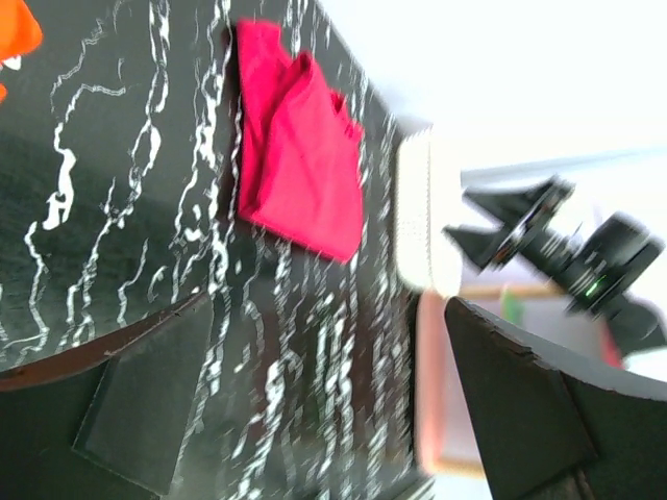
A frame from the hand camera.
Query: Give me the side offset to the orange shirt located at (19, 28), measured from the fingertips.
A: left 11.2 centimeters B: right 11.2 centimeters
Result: A
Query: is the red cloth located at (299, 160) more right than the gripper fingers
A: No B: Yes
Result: A
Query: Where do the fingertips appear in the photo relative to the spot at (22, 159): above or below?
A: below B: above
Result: A
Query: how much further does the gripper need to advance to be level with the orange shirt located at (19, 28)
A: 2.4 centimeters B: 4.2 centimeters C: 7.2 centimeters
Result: C
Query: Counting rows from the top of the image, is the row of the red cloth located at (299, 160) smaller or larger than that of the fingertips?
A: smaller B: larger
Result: A
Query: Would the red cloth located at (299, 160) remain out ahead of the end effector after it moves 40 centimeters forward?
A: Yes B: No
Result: B
